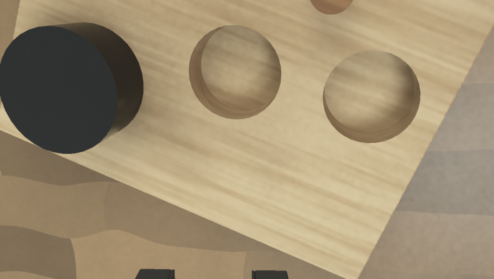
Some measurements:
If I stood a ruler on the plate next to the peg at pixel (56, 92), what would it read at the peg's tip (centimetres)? 2.2 centimeters.
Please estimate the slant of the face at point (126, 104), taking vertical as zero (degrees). 0°.
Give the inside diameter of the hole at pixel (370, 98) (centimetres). 3.2 centimeters.
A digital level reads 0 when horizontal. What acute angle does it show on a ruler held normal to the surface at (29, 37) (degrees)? 90°.
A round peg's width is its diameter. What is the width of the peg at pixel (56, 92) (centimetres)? 4.3 centimeters.
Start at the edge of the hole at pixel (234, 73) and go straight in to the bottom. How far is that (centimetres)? 1.6 centimeters.
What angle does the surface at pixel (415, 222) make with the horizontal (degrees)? 0°.
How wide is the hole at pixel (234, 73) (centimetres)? 3.3 centimeters.
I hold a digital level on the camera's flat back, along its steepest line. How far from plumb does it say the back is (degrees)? 70°.
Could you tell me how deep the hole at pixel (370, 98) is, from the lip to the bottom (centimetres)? 1.4 centimeters.
